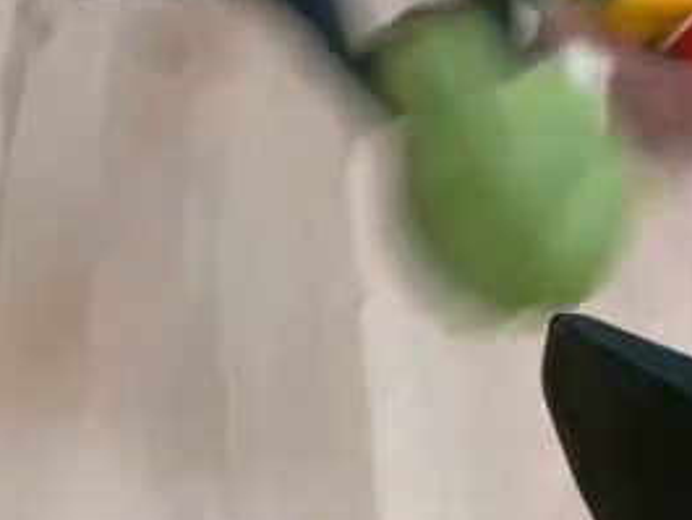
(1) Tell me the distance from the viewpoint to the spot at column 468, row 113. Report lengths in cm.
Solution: 24.2 cm
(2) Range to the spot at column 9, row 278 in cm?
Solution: 38.6 cm
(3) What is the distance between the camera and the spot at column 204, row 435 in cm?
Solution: 38.9 cm
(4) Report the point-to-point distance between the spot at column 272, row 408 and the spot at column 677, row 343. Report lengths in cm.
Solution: 24.6 cm
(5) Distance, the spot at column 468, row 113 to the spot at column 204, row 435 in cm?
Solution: 21.4 cm
